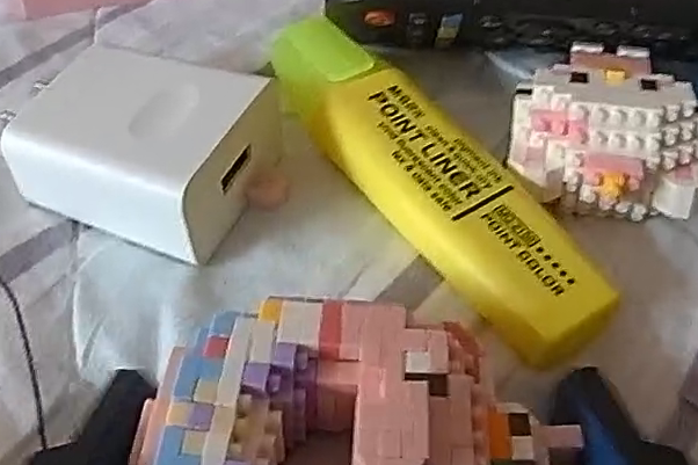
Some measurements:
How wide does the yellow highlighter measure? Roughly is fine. 24 millimetres
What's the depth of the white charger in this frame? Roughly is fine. 132 millimetres
